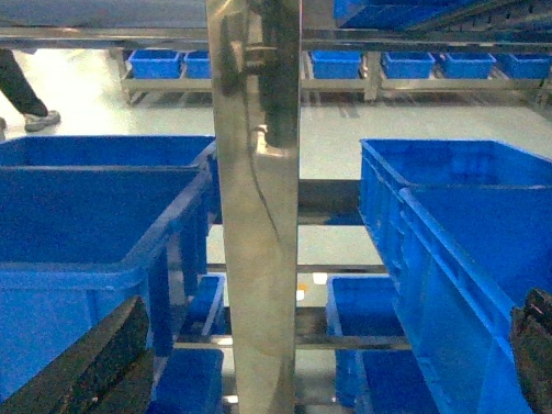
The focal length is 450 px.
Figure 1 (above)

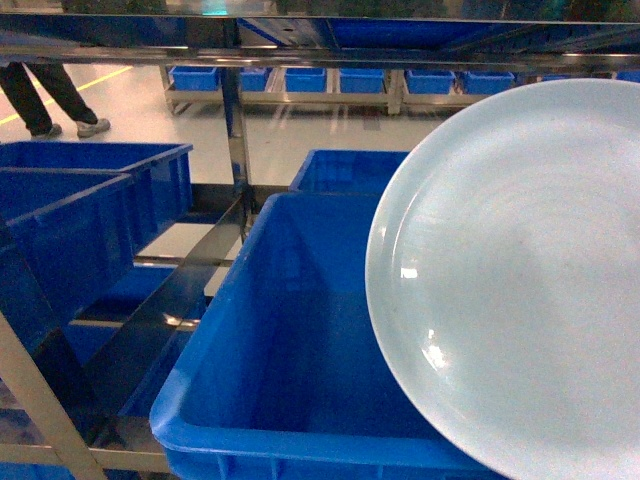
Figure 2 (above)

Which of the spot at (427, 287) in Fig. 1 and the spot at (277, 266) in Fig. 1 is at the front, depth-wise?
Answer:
spot at (277, 266) in Fig. 1
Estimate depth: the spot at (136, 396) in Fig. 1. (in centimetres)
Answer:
9.5
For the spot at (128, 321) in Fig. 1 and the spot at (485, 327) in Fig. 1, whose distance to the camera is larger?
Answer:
spot at (485, 327) in Fig. 1
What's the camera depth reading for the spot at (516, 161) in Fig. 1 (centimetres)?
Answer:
90.2
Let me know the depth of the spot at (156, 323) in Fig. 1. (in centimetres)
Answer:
44.1
